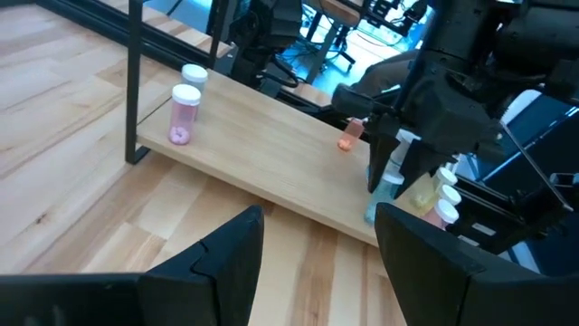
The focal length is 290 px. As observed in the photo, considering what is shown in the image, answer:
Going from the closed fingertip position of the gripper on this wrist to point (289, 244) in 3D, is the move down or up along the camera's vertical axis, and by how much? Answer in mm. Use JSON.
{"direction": "down", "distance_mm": 71}

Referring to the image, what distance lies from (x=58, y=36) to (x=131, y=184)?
0.31 m

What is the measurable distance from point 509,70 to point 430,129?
87mm

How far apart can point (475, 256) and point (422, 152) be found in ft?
0.84

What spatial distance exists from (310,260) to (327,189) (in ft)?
0.28

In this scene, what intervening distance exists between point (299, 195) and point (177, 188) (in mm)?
138

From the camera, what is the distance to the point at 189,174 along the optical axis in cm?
35.0

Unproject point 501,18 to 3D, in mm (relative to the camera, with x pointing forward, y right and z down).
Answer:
(247, 178, -125)

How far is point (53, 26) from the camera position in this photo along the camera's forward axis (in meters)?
0.45

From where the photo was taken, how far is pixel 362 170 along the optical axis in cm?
41.7

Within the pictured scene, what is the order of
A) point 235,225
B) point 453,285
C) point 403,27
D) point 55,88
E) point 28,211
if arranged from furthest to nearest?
point 403,27 → point 55,88 → point 28,211 → point 235,225 → point 453,285

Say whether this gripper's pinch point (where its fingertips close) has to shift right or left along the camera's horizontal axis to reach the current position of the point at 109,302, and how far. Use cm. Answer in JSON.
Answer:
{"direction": "left", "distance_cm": 3.3}

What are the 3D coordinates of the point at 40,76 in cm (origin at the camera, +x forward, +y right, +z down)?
(36.8, -32.0, -11.3)

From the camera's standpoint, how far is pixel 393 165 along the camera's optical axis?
0.32 metres

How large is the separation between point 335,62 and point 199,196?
3042mm

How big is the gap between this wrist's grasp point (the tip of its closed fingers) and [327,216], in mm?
222

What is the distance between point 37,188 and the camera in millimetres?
269

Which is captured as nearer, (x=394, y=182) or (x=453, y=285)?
(x=453, y=285)

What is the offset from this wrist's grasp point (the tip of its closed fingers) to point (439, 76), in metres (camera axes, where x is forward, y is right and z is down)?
(0.152, 0.121, -0.099)

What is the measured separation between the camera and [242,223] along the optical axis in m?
0.09

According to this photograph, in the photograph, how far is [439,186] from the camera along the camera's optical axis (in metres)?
0.38

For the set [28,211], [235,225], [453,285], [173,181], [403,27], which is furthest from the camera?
[403,27]

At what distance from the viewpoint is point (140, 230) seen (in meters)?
0.28

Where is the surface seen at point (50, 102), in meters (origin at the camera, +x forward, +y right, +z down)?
(0.345, -0.289, -0.075)

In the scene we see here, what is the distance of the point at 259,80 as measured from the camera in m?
0.50

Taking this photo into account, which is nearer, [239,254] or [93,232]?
[239,254]
